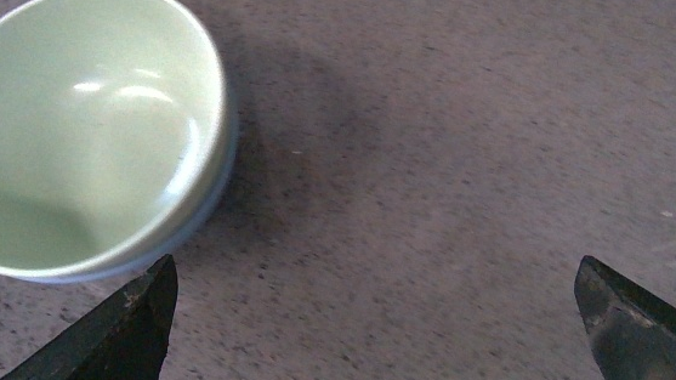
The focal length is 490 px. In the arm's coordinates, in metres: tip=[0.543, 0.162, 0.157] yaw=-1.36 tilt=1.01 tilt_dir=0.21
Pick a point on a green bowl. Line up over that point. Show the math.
Green bowl: at (73, 124)
Going straight down, the gripper lands at: (338, 353)
Error right in the image ≈ -0.145 m
Error up in the image ≈ 0.111 m
Image right, in the arm's axes = (cos(yaw), sin(yaw)) = (cos(-1.36), sin(-1.36)) = (0.209, -0.978)
Image up, in the arm's axes = (-sin(yaw), cos(yaw)) = (0.978, 0.209)
Move = error right · image right + error up · image up = -0.145 · (0.209, -0.978) + 0.111 · (0.978, 0.209) = (0.078, 0.165) m
Target = tip + move = (0.543, 0.162) + (0.078, 0.165) = (0.621, 0.327) m
Length of the move = √(0.078² + 0.165²) = 0.183 m
Lined up to begin with (within 0.02 m)? 0.183 ≥ 0.02, so no
